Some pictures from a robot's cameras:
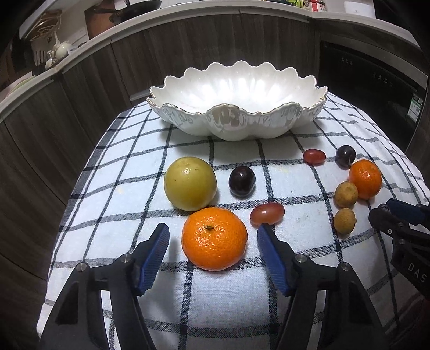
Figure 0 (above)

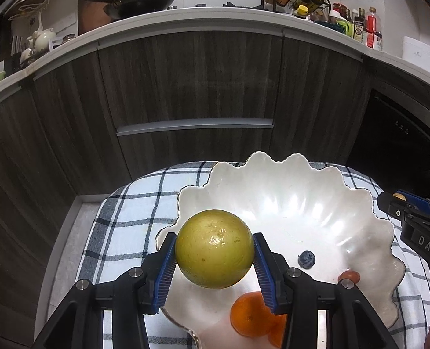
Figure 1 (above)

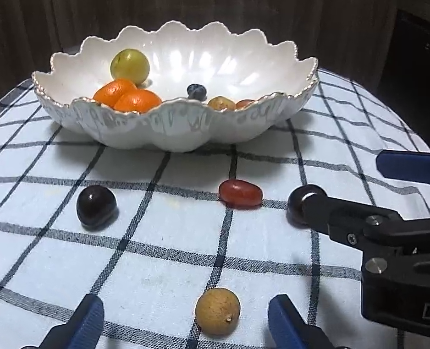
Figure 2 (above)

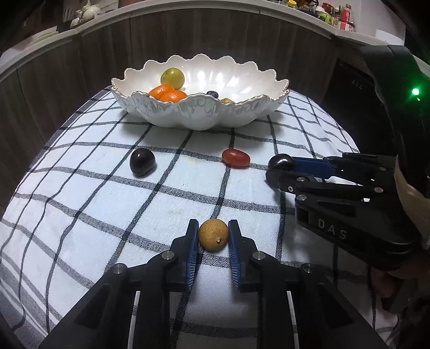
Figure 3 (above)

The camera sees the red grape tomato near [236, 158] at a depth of 0.168m.
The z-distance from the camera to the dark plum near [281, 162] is 0.153m.
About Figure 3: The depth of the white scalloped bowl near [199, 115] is 0.154m.
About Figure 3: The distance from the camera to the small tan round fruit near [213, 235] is 0.102m.
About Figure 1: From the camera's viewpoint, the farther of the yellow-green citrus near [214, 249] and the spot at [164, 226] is the spot at [164, 226].
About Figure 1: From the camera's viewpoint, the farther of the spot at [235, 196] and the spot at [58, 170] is the spot at [58, 170].
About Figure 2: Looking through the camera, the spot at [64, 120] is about 0.202m away.
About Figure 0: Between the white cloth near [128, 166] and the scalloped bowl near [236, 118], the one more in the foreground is the scalloped bowl.
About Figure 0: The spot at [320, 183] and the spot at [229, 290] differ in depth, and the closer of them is the spot at [229, 290].
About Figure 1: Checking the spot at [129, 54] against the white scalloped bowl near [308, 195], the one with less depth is the white scalloped bowl near [308, 195].
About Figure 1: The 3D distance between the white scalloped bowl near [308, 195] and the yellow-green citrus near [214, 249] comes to 0.219m.
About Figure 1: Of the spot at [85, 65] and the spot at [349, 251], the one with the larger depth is the spot at [85, 65].
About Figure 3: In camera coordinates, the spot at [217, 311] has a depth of 0.088m.
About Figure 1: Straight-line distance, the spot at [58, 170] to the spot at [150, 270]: 0.938m.
